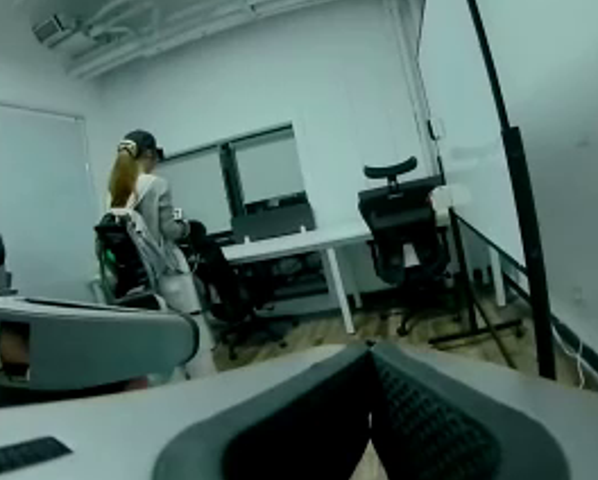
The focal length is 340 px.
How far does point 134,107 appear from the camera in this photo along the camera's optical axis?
3.565 metres

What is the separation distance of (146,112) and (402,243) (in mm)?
3054

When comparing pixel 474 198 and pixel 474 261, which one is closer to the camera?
pixel 474 198

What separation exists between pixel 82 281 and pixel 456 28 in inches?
150.03

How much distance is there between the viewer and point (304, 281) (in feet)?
11.561

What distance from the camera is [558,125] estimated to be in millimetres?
1157

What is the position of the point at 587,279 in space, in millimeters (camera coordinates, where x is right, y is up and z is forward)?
(1253, -234, 1203)

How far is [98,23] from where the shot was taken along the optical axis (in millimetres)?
2945

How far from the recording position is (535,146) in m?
1.437

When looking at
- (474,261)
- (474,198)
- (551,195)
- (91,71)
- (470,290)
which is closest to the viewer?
(474,198)

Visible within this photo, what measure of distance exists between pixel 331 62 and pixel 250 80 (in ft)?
2.721

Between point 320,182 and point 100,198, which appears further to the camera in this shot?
point 100,198

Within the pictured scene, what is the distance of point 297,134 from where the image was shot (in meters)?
3.094

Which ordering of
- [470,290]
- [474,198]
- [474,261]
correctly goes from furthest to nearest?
[474,261] → [470,290] → [474,198]

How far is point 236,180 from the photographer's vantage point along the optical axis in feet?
11.271

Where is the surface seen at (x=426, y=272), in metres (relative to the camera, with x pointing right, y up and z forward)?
(0.842, -0.239, 2.198)

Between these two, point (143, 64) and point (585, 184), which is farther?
point (143, 64)

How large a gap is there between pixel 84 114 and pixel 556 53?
4320 millimetres

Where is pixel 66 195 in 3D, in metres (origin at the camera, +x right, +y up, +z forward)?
(-2.375, 0.361, 3.269)

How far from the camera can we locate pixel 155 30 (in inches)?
113.80

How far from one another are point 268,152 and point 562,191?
2.601 meters

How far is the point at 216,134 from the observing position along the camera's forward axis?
131.60 inches

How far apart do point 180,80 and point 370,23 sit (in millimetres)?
2052
